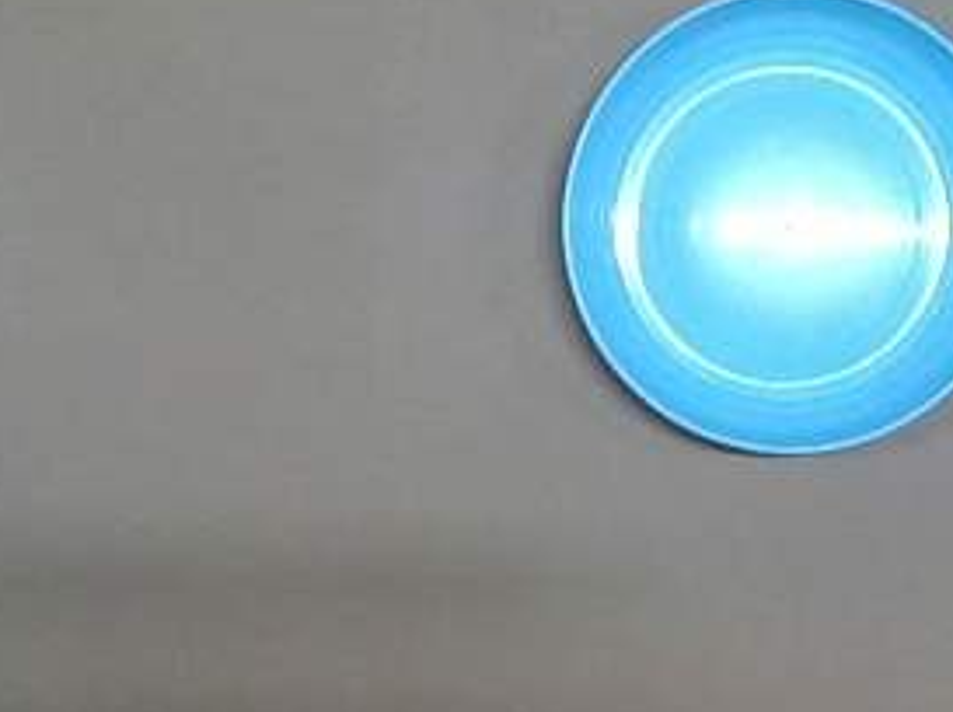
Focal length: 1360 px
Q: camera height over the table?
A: ~609 mm.
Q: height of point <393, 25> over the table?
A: ~0 mm.
